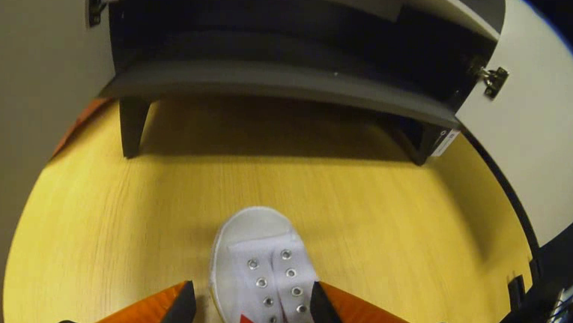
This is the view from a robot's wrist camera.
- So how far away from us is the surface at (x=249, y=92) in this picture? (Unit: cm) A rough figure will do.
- 21 centimetres or so.
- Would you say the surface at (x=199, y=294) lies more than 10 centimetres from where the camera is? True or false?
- True
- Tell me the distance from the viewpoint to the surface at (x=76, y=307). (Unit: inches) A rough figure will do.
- About 4 inches.
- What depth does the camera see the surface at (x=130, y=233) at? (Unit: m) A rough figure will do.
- 0.18 metres or so.
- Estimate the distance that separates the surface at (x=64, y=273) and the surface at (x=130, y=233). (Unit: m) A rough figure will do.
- About 0.09 metres, straight-line.
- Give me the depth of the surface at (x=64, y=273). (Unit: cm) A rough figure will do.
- That's 13 centimetres.
